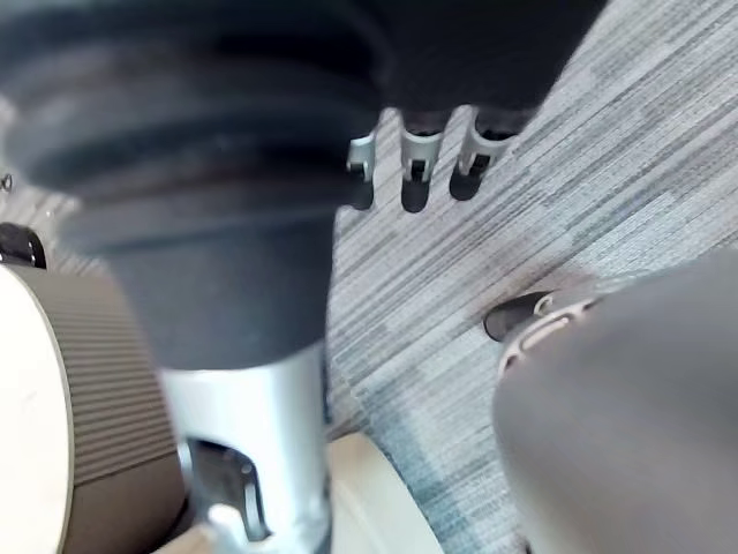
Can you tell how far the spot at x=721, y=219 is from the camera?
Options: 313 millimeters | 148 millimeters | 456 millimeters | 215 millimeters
456 millimeters
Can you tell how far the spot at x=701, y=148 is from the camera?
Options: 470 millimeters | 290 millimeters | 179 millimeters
470 millimeters
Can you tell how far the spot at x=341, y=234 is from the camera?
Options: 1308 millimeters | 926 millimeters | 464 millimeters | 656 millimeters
656 millimeters
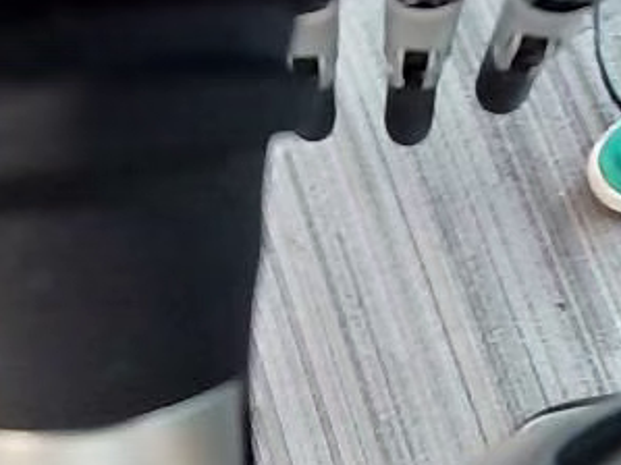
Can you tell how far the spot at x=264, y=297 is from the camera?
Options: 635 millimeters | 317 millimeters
635 millimeters
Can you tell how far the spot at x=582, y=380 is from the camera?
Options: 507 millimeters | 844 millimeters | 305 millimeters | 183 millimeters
507 millimeters
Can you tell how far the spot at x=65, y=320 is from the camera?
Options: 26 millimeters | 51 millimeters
51 millimeters
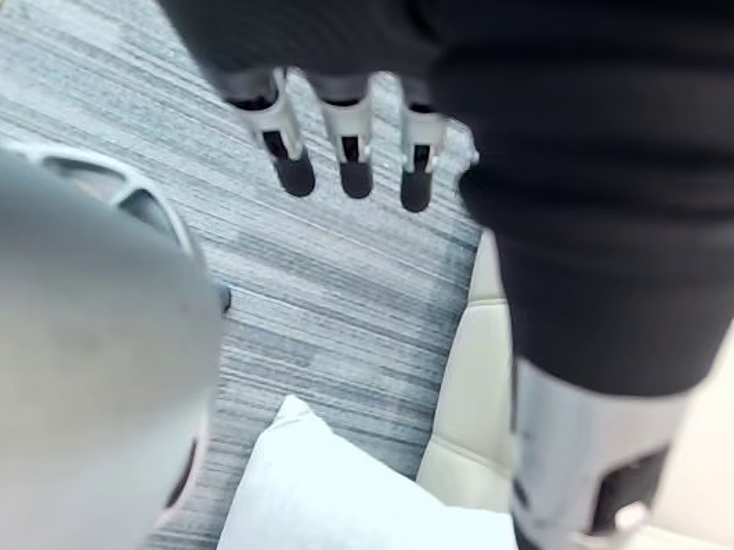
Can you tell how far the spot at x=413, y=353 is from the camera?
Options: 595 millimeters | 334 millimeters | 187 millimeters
595 millimeters
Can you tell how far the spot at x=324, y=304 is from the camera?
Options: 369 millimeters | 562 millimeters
562 millimeters
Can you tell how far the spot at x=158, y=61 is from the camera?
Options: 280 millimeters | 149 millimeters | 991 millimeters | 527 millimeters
527 millimeters
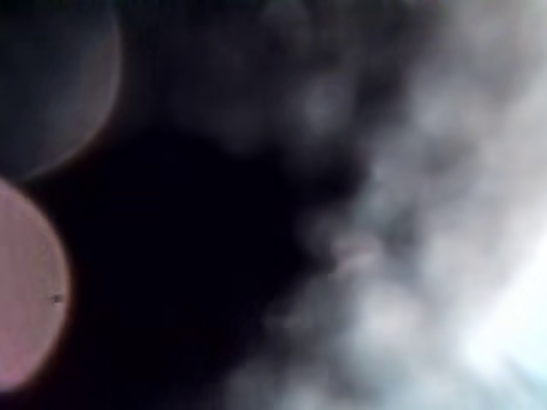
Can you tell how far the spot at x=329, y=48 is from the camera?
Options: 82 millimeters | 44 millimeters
82 millimeters
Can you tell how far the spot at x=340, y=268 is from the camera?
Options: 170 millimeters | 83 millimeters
83 millimeters
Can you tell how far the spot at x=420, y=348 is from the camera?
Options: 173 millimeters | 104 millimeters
104 millimeters
